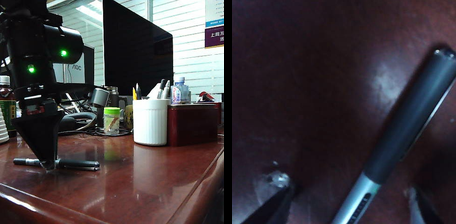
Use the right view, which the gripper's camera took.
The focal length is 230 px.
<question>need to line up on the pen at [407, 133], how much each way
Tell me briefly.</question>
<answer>It needs 0.9 inches to the right and 0.9 inches up.</answer>
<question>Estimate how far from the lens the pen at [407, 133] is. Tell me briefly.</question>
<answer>Approximately 3.6 inches.</answer>
